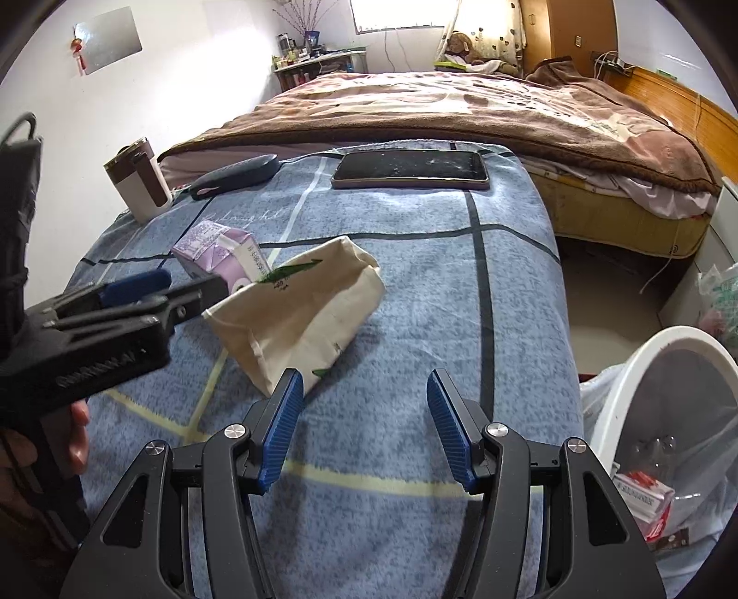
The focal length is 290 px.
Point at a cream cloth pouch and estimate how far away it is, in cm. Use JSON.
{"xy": [300, 309], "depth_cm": 14.4}
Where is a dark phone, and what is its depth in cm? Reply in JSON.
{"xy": [411, 171], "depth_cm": 25.9}
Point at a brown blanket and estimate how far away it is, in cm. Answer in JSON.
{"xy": [461, 106], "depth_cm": 66.4}
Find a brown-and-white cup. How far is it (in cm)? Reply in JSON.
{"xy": [139, 184], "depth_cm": 29.2}
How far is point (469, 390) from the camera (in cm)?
12.5
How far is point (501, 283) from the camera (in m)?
0.154
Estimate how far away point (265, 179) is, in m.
0.315
